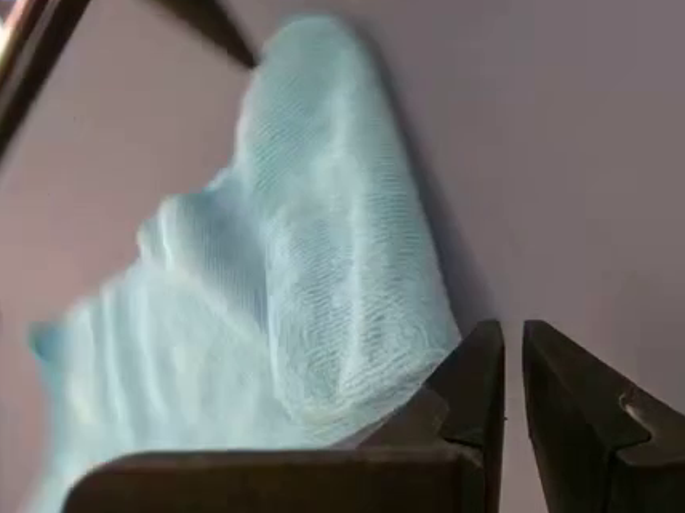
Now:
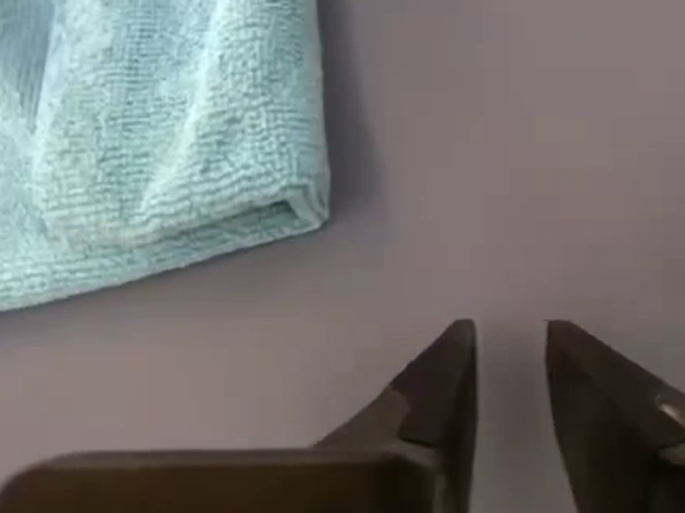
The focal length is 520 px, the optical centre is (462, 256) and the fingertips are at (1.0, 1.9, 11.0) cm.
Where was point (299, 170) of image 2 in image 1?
[431, 343]
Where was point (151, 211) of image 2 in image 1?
[345, 394]
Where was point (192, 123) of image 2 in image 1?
[356, 326]
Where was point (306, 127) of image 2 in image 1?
[430, 307]
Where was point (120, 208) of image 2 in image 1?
[328, 395]
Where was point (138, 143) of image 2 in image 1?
[328, 345]
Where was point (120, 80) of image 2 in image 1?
[309, 302]
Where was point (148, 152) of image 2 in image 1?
[335, 350]
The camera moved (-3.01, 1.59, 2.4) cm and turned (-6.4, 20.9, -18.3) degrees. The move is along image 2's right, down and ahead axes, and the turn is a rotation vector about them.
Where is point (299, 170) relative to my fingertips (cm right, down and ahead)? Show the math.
Same point in image 1: (431, 343)
Lens distortion: small
Without the rotation = (431, 343) rotated by (6.4, -20.9, 18.3) degrees = (212, 243)
Parallax in x = 212 − 299 = -87 px
Pixels from centre = 212 − 462 = -250 px
Depth = (focal length × move right − pixels from centre × move ahead) / parallax = (520 × (-3.01) − (-250) × 2.4) / (-87) = (-1565.2 − (-600)) / (-87) = -965.2 / (-87) = 11.1 cm
Right of the camera = (x − centre x) × depth / focal length = (299 − 462) × 11.1 / 520 = -3.5 cm
Down from the camera = (y − centre y) × depth / focal length = (170 − 256) × 11.1 / 520 = -1.8 cm
Offset = (right, down, depth) − fingertips = (-3.5, -1.8, 11.1) − (1.0, 1.9, 11.0) = (-4.5, -3.7, 0.1) cm
Would closing now pinch that exact spot? no
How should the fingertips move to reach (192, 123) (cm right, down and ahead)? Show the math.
Same point in image 1: (356, 326)
Lens distortion: small
Without the rotation = (356, 326) rotated by (6.4, -20.9, 18.3) degrees = (126, 198)
Parallax in y = 198 − 123 = 75 px
Pixels from centre = 198 − 256 = -58 px
Depth = (focal length × move down − pixels from centre × move ahead) / parallax = (520 × 1.59 − (-58) × 2.4) / 75 = (826.8 − (-139.2)) / 75 = 966 / 75 = 12.9 cm
Right of the camera = (x − centre x) × depth / focal length = (192 − 462) × 12.9 / 520 = -6.7 cm
Down from the camera = (y − centre y) × depth / focal length = (123 − 256) × 12.9 / 520 = -3.3 cm
Offset = (right, down, depth) − fingertips = (-6.7, -3.3, 12.9) − (1.0, 1.9, 11.0) = (-7.7, -5.2, 1.9) cm
Would closing now pinch that exact spot? no
